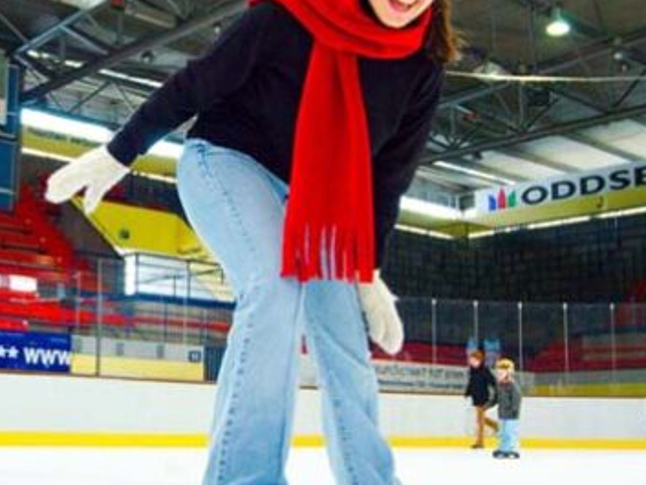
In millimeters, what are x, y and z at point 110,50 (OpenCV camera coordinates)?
(-3077, -2790, 15473)

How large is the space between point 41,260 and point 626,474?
11.0m

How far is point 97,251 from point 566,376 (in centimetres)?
910

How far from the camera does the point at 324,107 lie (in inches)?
75.2

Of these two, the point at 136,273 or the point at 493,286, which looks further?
the point at 493,286

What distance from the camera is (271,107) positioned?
6.52 feet

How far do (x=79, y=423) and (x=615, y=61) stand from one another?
37.4 feet

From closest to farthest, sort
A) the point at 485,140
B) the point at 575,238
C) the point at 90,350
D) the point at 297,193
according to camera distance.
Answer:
1. the point at 297,193
2. the point at 90,350
3. the point at 485,140
4. the point at 575,238

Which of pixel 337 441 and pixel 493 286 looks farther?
pixel 493 286

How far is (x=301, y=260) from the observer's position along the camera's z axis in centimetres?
183

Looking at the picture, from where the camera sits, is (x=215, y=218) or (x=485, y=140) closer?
(x=215, y=218)

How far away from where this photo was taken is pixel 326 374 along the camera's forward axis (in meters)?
2.12

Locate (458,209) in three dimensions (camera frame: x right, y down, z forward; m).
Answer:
(3.33, -0.82, 27.26)

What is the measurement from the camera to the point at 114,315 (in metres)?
10.5

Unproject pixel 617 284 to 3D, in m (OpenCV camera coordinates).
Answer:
(6.36, 0.92, 24.18)

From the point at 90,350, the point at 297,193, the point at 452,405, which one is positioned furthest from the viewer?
the point at 452,405

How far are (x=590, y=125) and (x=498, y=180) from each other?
28.5 feet

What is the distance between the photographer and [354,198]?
1903 mm

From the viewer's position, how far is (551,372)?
1365 centimetres

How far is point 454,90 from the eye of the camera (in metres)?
18.5

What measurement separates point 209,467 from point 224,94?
65cm

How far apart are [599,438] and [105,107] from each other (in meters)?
11.3

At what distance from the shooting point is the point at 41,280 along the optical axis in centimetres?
1027
